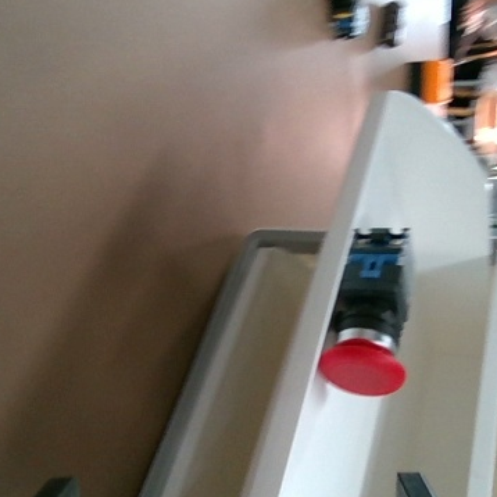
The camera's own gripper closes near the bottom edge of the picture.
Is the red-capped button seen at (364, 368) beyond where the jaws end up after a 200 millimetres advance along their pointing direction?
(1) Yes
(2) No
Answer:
(2)
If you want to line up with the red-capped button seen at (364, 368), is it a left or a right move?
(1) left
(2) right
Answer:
(2)
